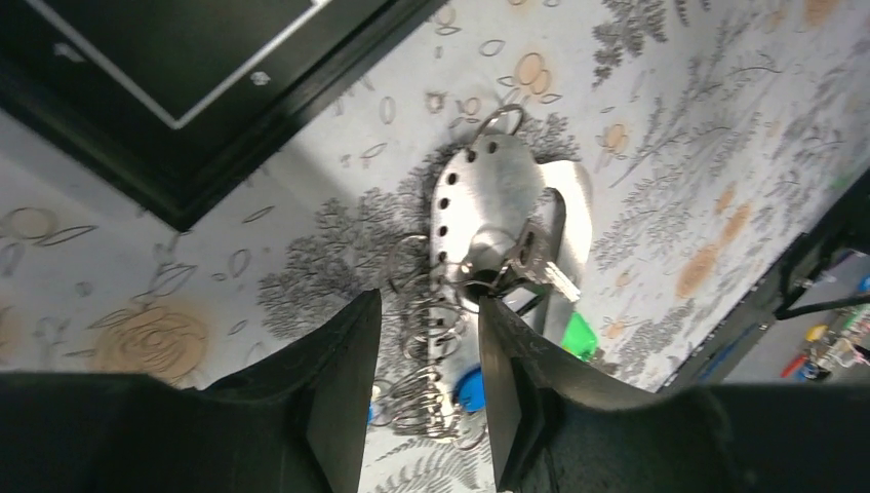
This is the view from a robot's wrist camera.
green tag pixel ... x=578, y=334
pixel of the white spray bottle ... not in frame
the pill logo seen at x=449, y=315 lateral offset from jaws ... pill logo not found
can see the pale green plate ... NO
